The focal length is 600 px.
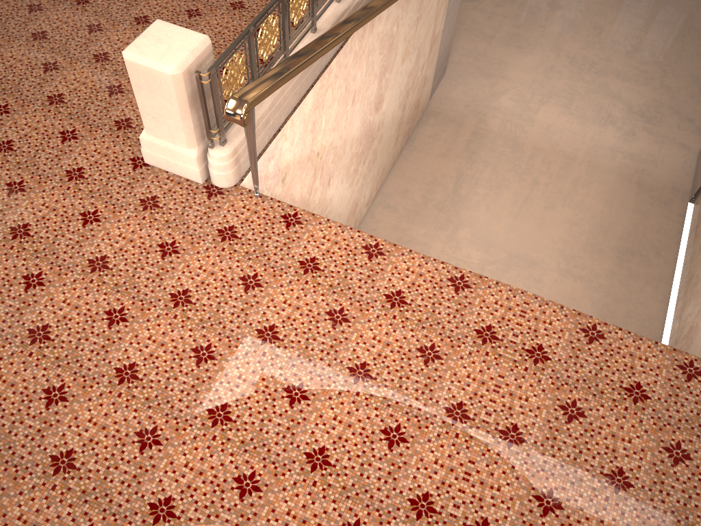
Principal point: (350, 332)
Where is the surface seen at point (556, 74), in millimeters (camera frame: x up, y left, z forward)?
(4074, -3270, 9556)

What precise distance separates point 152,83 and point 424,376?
227 cm

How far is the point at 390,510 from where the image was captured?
2.94m

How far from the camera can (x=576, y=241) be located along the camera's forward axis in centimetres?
780

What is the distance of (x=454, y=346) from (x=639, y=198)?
6.19 meters

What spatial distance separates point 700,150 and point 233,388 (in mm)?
8417

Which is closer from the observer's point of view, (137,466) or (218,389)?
(137,466)

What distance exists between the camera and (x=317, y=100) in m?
4.72

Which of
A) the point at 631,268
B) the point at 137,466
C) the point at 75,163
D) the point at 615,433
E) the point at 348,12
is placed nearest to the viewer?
the point at 137,466

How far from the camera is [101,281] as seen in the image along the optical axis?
3539 mm

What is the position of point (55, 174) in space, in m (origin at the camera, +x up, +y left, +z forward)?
(1.03, 1.93, 3.94)

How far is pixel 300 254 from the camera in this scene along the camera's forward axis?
12.2 ft

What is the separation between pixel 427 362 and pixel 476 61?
7.84 m

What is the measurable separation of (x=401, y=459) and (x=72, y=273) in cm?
220

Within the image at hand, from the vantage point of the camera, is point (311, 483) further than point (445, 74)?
No

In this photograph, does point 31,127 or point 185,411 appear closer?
point 185,411

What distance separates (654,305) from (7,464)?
7017 millimetres

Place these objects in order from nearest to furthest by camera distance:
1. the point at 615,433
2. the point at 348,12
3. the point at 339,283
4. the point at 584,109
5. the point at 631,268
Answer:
1. the point at 615,433
2. the point at 339,283
3. the point at 348,12
4. the point at 631,268
5. the point at 584,109

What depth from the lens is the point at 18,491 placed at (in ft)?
9.50

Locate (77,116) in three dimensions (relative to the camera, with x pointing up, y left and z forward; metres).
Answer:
(1.52, 1.92, 4.24)

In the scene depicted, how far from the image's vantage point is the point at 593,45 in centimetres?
1001

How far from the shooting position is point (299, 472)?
3014mm

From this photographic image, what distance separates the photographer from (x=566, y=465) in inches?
122
